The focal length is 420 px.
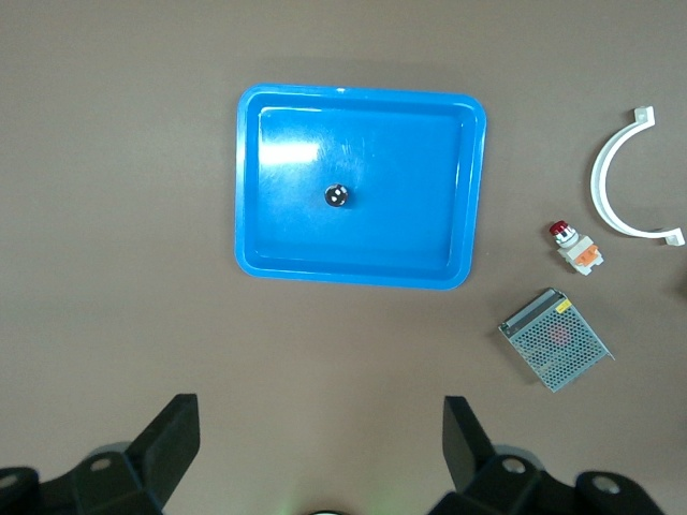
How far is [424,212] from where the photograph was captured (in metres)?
0.601

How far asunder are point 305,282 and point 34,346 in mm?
448

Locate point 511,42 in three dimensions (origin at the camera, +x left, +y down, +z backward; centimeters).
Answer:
(-22.3, -29.8, -55.8)

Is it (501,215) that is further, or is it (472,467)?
(501,215)

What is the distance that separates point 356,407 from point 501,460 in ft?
1.899

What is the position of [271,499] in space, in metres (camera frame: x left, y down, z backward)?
(0.127, 0.398, -0.693)

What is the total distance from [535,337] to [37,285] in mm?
754

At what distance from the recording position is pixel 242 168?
57.4 cm

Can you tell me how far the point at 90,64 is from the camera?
1.904 ft

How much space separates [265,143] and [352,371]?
367 millimetres

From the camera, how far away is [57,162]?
1.986ft

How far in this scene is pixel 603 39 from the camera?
1.816ft

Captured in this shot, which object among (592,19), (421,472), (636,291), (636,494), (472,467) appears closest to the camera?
(636,494)

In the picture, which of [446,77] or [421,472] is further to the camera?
[421,472]

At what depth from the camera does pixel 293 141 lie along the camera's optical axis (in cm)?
58.9

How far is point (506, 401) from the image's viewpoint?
0.649 metres

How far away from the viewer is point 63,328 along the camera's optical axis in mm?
650
